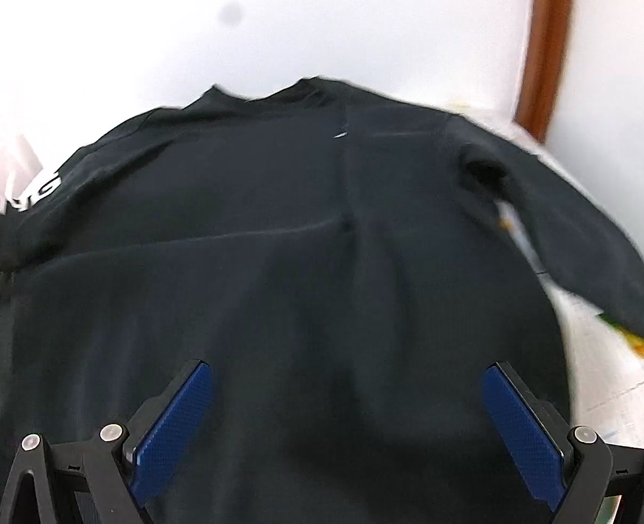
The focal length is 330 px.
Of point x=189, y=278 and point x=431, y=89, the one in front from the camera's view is point x=189, y=278.
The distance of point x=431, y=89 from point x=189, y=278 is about 48.7 centimetres.
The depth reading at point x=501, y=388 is 8.9 centimetres.
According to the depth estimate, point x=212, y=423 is 14.4 centimetres from the camera.
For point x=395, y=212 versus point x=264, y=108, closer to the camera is point x=395, y=212.
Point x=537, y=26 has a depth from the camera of 35.4 centimetres.
